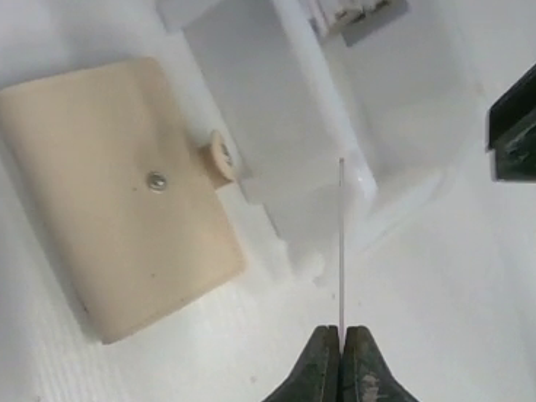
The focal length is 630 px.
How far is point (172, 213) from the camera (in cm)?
26.8
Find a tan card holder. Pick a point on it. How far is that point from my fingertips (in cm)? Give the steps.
Where the fingertips would meet: at (342, 337), depth ≈ 14.9 cm
Tan card holder: at (117, 198), depth ≈ 25.3 cm
Forward = object depth - fingertip depth = 25.3 - 14.9 = 10.4 cm
Right of the fingertips ≈ -9.2 cm
Down from the fingertips ≈ -4.3 cm
Distance = √(forward² + right² + down²) = √(10.4² + (-9.2)² + (-4.3)²) = 14.5 cm
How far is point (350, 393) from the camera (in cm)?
9.9
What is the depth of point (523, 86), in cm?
17.3
